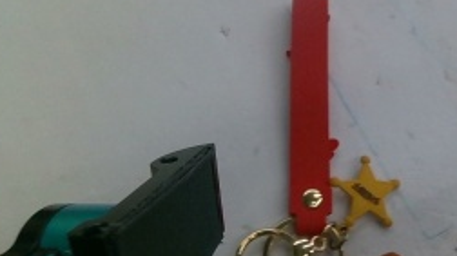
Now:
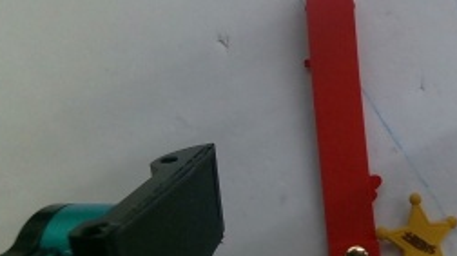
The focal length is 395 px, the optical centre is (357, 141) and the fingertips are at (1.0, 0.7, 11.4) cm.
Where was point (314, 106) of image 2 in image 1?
[290, 80]
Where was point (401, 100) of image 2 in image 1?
[361, 90]
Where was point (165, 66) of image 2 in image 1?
[176, 44]
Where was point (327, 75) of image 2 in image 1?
[303, 64]
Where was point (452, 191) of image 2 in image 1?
[397, 162]
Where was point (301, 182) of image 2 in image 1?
[273, 140]
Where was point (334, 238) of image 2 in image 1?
[295, 182]
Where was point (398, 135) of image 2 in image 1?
[355, 114]
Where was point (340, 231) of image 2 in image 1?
[300, 177]
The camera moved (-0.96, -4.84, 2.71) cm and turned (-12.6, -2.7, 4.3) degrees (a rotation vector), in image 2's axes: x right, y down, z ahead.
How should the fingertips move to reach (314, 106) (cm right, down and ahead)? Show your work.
Match in image 1: (290, 80)
Lens distortion: small
Without the rotation = (290, 80) rotated by (12.6, 2.7, -4.3) degrees = (298, -8)
Disparity in y = -8 - 106 = -114 px
Pixels from centre = -8 - 141 = -149 px
Depth = (focal length * move down - pixels from centre * move ahead) / disparity = (395 * (-4.84) - (-149) * 2.71) / (-114) = (-1911.8 - (-403.79)) / (-114) = -1508.01 / (-114) = 13.2 cm
Right of the camera = (x - centre x) * depth / focal length = (314 - 357) * 13.2 / 395 = -1.4 cm
Down from the camera = (y - centre y) * depth / focal length = (106 - 141) * 13.2 / 395 = -1.2 cm
From the fingertips = (right, down, depth) - fingertips = (-1.4, -1.2, 13.2) - (1.0, 0.7, 11.4) = (-2.4, -1.9, 1.8) cm
Between the fingers? no
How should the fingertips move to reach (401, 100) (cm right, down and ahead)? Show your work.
Match in image 1: (361, 90)
Lens distortion: small
Without the rotation = (361, 90) rotated by (12.6, 2.7, -4.3) degrees = (373, -3)
Disparity in y = -3 - 100 = -103 px
Pixels from centre = -3 - 141 = -144 px
Depth = (focal length * move down - pixels from centre * move ahead) / disparity = (395 * (-4.84) - (-144) * 2.71) / (-103) = (-1911.8 - (-390.24)) / (-103) = -1521.56 / (-103) = 14.8 cm
Right of the camera = (x - centre x) * depth / focal length = (401 - 357) * 14.8 / 395 = 1.6 cm
Down from the camera = (y - centre y) * depth / focal length = (100 - 141) * 14.8 / 395 = -1.5 cm
From the fingertips = (right, down, depth) - fingertips = (1.6, -1.5, 14.8) - (1.0, 0.7, 11.4) = (0.6, -2.2, 3.4) cm
Between the fingers? no
